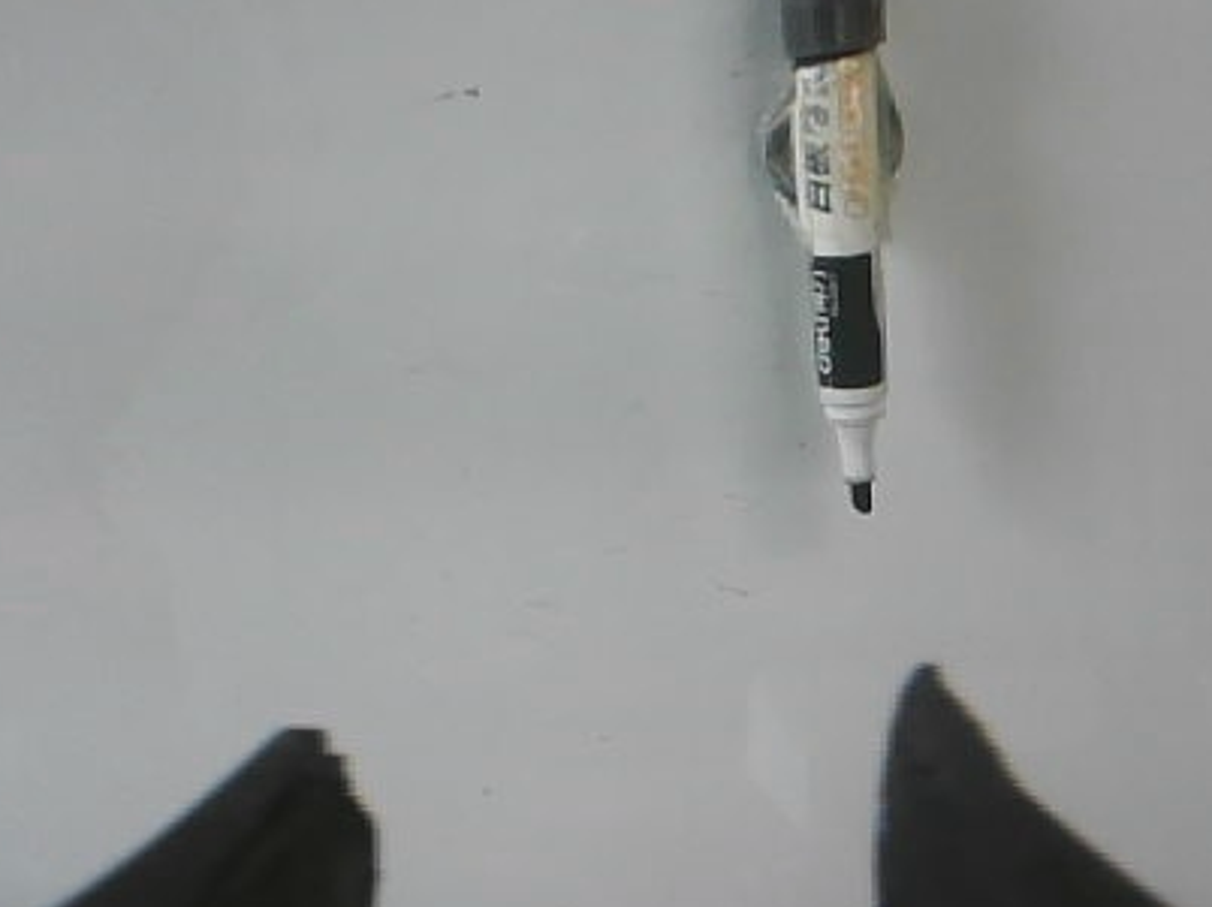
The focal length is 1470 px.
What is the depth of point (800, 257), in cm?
32.7
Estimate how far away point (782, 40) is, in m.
0.310
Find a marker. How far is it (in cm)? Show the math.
Pixel: (839, 134)
Opposite edges: (776, 176), (890, 176)
Size in pixels = 890 - 776 = 114 px
True size: about 2.4 cm
Distance = focal length * true size / size in pixels = 1470 * 2.4 / 114 = 30.9 cm
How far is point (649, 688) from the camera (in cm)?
36.8
